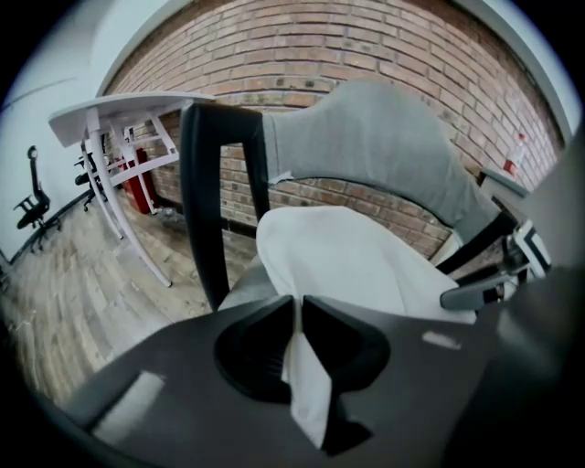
<question>With the point at (417,222) as zero, what's the depth of the point at (186,232)?</question>
<answer>29.2cm, approximately.</answer>
<question>distance camera the point at (178,186)</question>
<answer>It's roughly 78.2cm from the lens.</answer>
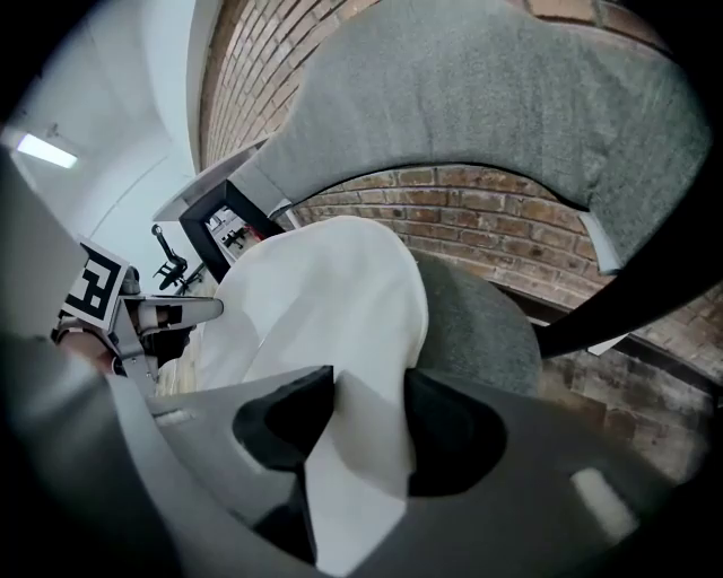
<question>distance camera the point at (346,171)</question>
<answer>It's roughly 26.3cm from the lens.</answer>
